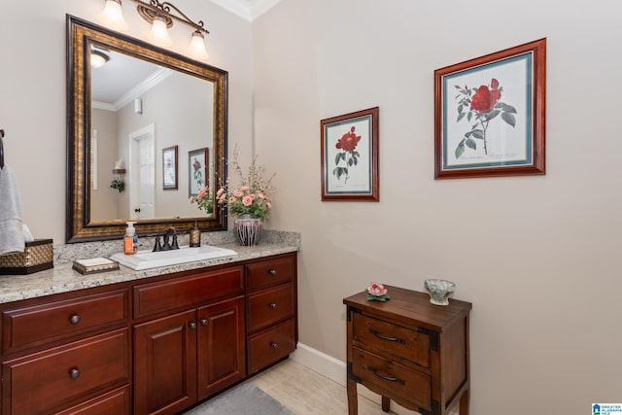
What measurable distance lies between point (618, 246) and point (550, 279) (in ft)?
0.87

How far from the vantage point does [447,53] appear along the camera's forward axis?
1.59m

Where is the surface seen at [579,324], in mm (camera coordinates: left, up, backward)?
(-1123, -488, -1251)

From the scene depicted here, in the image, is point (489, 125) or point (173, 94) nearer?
point (489, 125)

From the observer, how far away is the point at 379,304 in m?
1.51

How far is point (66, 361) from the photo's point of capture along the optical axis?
1313 millimetres

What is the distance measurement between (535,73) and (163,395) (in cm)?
242

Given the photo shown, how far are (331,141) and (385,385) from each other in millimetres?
1488

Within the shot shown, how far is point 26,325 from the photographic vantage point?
1.22m

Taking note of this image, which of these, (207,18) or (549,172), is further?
(207,18)

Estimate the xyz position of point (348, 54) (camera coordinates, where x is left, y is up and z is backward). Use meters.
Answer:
(-0.25, 1.03, -2.01)

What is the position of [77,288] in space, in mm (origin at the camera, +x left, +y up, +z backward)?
(1033, -356, -1322)

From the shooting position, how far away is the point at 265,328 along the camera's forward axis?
2143 millimetres

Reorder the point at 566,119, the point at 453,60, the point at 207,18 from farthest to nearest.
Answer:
1. the point at 207,18
2. the point at 453,60
3. the point at 566,119

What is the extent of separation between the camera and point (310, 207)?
227 cm

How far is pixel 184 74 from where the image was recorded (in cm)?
228

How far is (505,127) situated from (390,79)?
72cm

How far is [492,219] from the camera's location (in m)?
1.46

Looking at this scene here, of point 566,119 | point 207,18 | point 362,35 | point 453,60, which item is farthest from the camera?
point 207,18

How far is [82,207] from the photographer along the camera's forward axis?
181 cm

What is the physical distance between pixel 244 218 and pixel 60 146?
1193 millimetres

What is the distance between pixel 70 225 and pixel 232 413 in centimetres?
147

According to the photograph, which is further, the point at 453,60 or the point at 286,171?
the point at 286,171
